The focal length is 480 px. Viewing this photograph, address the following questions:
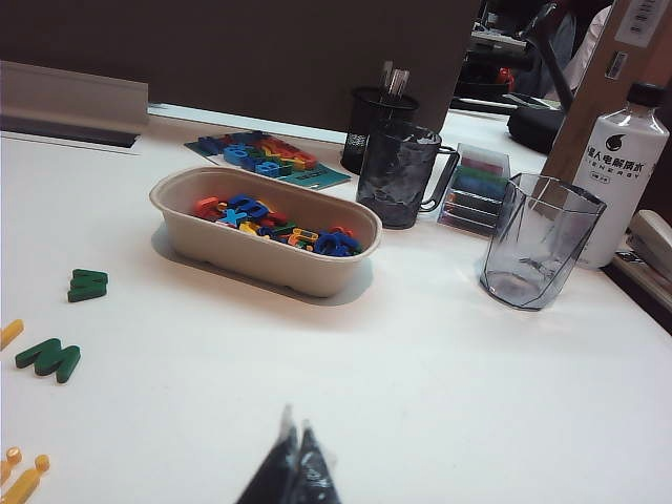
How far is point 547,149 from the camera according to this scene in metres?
0.901

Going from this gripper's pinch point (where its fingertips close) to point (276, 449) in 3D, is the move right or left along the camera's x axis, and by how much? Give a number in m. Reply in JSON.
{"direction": "left", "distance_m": 0.026}

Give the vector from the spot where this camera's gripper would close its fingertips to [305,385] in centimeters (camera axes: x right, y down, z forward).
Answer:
(-1.4, 4.8, 20.5)

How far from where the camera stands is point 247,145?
2.036ft

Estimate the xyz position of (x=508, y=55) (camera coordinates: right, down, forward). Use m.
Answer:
(0.375, -0.440, 1.081)

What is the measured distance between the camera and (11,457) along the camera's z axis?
22.1cm

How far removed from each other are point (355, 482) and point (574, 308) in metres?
0.295

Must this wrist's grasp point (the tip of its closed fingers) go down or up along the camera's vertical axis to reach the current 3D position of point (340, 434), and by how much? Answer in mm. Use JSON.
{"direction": "down", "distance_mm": 68}

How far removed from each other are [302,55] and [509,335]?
0.467 metres

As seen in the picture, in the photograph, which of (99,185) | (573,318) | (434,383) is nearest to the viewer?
(434,383)

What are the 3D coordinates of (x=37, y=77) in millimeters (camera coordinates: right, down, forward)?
(-379, -215, 594)

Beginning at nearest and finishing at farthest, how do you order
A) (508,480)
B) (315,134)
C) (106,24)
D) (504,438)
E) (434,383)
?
(508,480)
(504,438)
(434,383)
(106,24)
(315,134)

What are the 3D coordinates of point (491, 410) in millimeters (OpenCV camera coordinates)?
(98, 105, 315)

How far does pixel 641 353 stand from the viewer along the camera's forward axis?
1.326 ft

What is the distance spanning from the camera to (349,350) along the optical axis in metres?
0.337

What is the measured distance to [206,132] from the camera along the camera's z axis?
66.2cm

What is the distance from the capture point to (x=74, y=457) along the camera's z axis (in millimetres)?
233

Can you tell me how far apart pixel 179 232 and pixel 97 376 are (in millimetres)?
130

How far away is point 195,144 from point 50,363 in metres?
0.400

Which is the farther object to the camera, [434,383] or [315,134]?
[315,134]

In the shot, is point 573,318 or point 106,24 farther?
point 106,24

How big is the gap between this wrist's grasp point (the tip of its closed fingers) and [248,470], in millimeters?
172

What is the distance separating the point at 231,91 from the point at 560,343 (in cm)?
52.6

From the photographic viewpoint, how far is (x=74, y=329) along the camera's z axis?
0.305 m

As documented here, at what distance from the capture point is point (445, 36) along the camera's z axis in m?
0.662

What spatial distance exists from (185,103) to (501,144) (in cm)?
58.4

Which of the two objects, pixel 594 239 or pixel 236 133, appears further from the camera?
pixel 236 133
